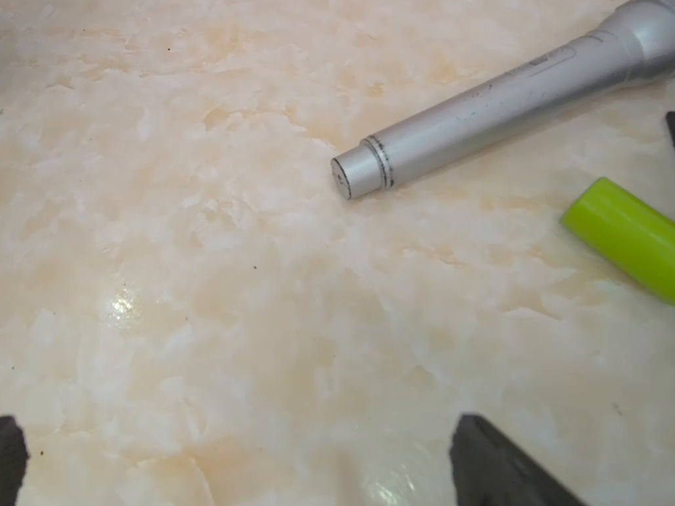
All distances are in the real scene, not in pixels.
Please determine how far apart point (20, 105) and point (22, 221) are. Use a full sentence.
A straight line from point (20, 105) to point (22, 221) would be 4.1 inches long.
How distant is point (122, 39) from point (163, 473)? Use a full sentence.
The estimated distance from point (122, 39) to point (163, 473) is 12.0 inches.
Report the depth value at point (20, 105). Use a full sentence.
Looking through the camera, point (20, 105) is about 11.6 inches away.
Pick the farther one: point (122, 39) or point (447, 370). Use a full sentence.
Seen from the camera, of point (122, 39) and point (447, 370) the further one is point (122, 39).
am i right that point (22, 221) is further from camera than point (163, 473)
Yes
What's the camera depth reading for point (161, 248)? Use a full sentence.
From the viewpoint of this photo, point (161, 248) is 10.2 inches away.
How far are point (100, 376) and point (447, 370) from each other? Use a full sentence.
As the crow flies, point (100, 376) to point (447, 370) is 7.1 inches.
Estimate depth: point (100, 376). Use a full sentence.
Judging by eye, point (100, 376) is 8.9 inches from the camera.
